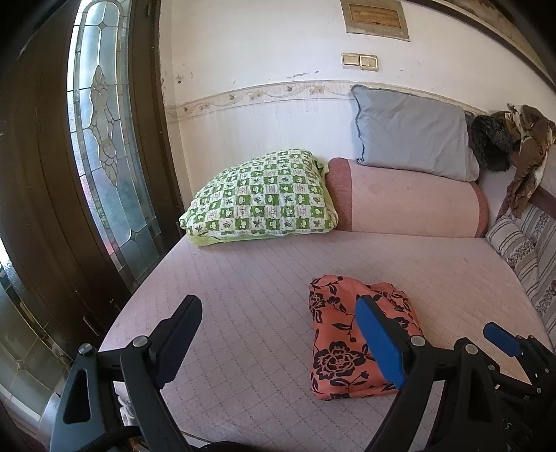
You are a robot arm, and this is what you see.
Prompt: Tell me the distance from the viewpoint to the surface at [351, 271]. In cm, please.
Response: 56.7 centimetres.

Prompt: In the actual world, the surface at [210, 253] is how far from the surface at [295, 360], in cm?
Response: 44.6 centimetres.

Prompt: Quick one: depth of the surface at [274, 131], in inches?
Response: 37.6 inches.

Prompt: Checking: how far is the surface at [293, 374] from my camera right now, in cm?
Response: 32.3 centimetres.

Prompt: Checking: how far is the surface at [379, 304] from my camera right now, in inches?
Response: 14.9 inches.

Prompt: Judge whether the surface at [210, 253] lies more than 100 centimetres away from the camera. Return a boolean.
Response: False

